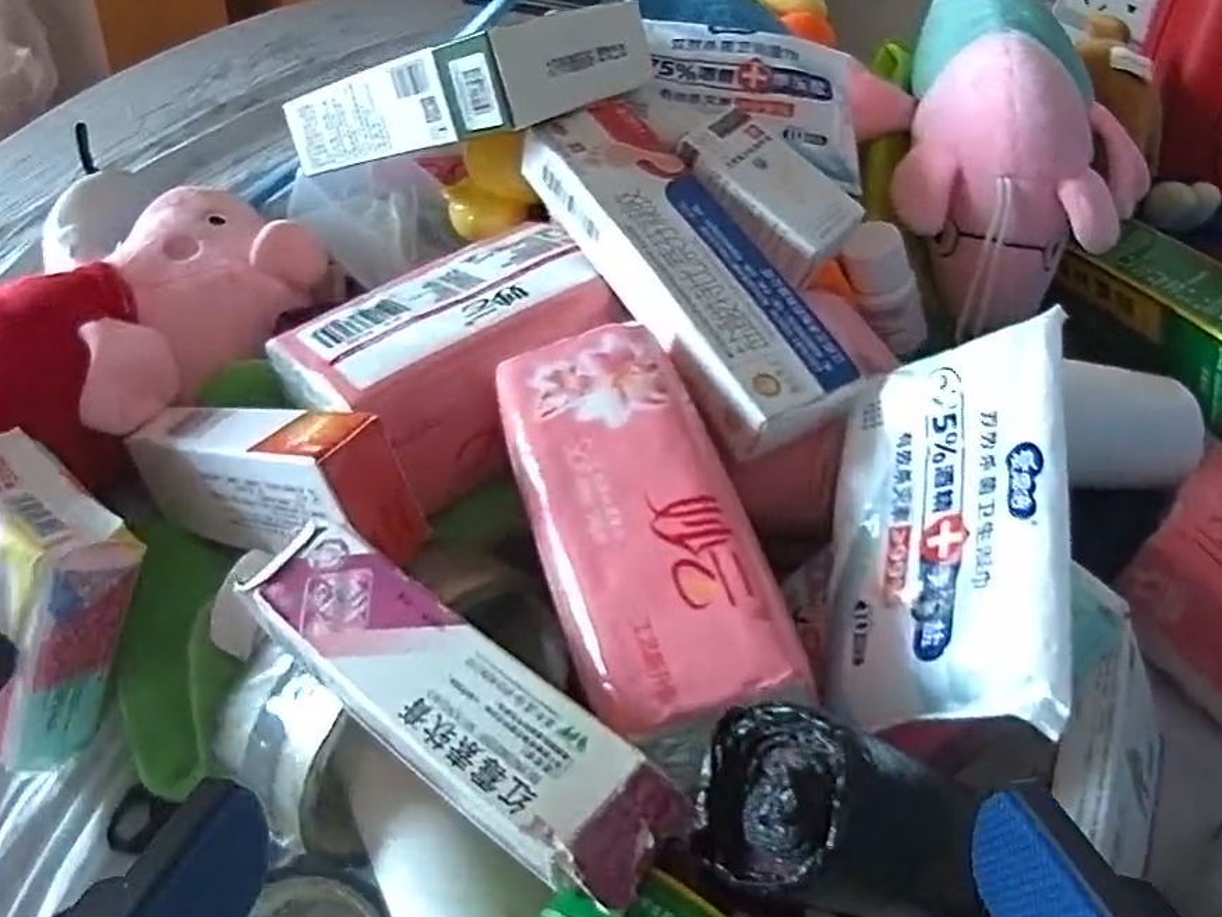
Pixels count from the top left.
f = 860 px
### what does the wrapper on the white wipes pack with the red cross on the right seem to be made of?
shiny soft plastic

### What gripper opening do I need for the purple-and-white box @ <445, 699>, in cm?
3.1 centimeters

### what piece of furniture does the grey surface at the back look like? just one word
table

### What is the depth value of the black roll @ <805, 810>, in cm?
13.6 centimeters

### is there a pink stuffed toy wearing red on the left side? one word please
yes

